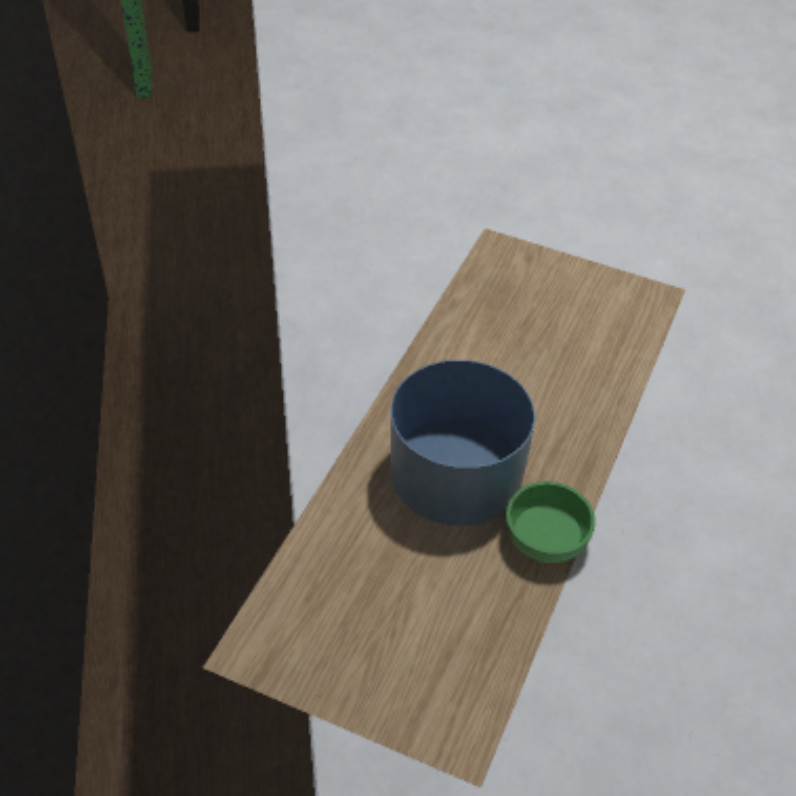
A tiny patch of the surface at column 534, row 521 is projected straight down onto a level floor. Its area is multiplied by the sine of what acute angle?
89°
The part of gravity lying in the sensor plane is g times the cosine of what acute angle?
47°
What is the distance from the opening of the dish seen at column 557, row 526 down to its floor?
2.3 cm
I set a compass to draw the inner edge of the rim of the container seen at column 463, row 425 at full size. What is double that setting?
12.3 cm
